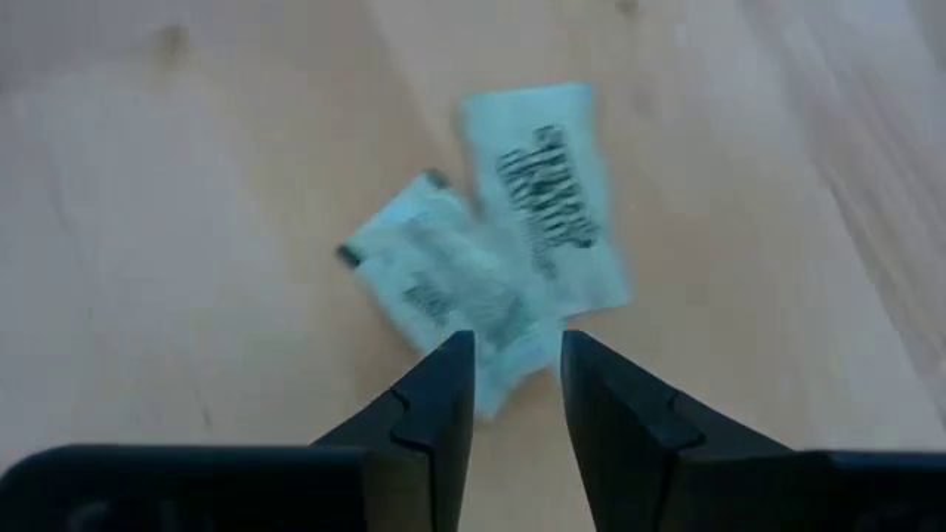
Q: L/R offset to the pale green packet near [448, 288] from the tips?
A: Left: 1.7cm
Q: Would the pale green packet near [448, 288] remain out ahead of the end effector after it moves 3cm forward?
A. No
B. Yes
A: A. No
Q: Based on the wrist camera, what up or down move of the end effector aligns it with the pale green packet near [448, 288]?
A: Up: 1.0cm
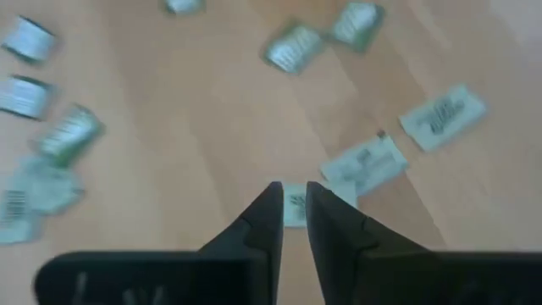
Q: L/R offset to the pale green packet near [434, 123] from the tips?
A. left: 11.7cm
B. right: 11.7cm
A: B. right: 11.7cm
Q: Would the pale green packet near [434, 123] remain out ahead of the end effector after it moves 6cm forward?
A. No
B. Yes
A: B. Yes
Q: Based on the wrist camera, what up or down move of the end effector aligns it with the pale green packet near [434, 123]?
A: Up: 0.2cm
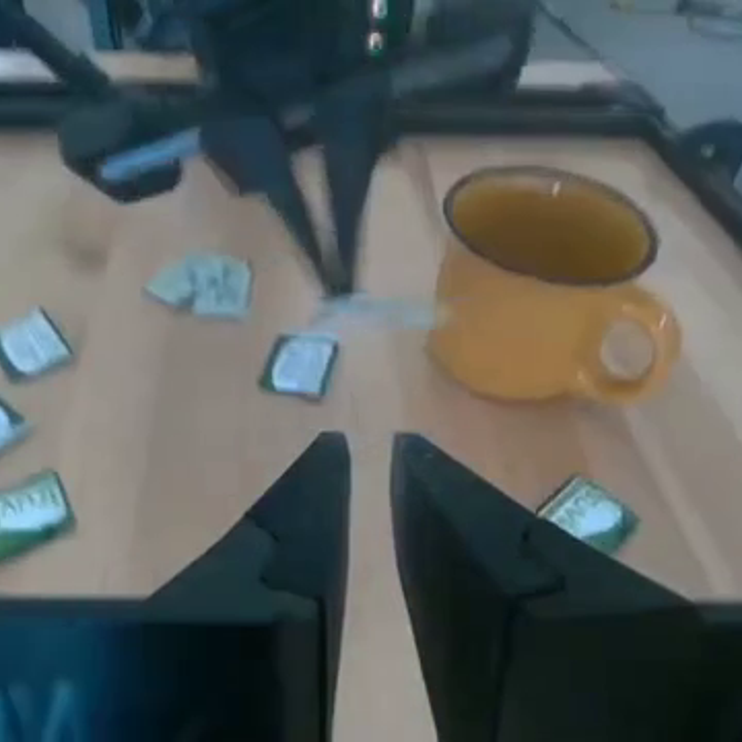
Q: L/R offset to the mug from the tips?
A. left: 13.8cm
B. right: 13.8cm
A: B. right: 13.8cm
Q: Would the mug remain out ahead of the end effector after it moves 60cm forward?
A. No
B. Yes
A: A. No
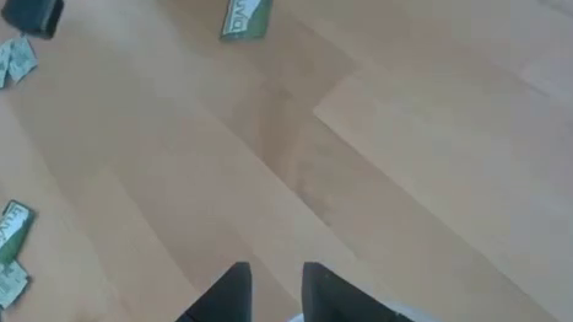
Q: L/R offset to the pale green packet near [244, 27] from the tips?
A: Left: 0.3cm
Q: Would the pale green packet near [244, 27] remain out ahead of the end effector after it moves 20cm forward?
A. No
B. Yes
A: B. Yes
